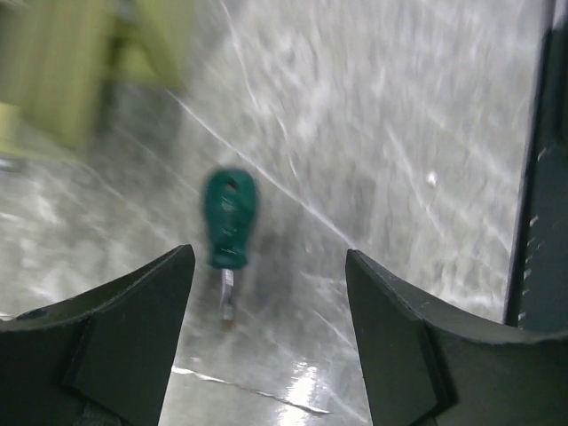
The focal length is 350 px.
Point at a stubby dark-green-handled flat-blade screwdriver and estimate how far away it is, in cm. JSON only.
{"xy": [229, 194], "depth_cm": 20.0}
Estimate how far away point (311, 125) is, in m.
0.253
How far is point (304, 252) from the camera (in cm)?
23.1
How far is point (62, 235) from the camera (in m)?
0.211
